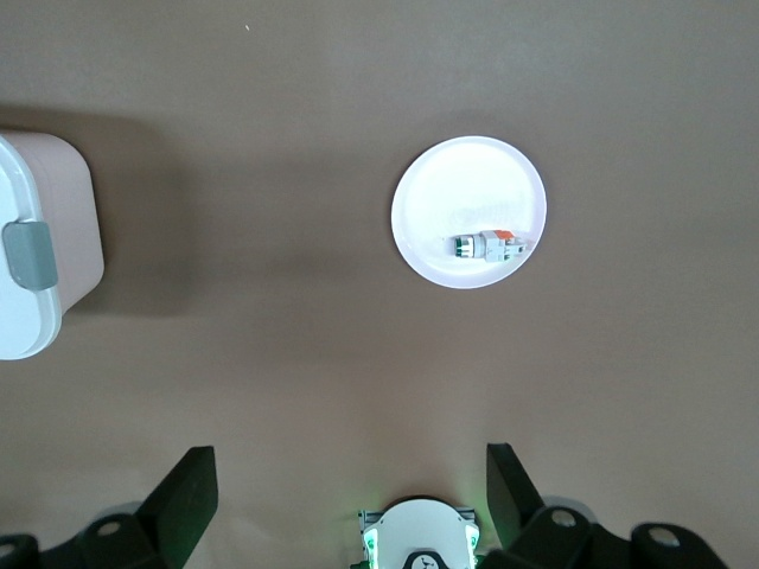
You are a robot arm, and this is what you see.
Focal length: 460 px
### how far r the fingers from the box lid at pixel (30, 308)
17.0 in

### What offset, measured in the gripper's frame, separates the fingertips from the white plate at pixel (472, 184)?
4.8 in to the right, 5.4 in up and 15.8 in forward

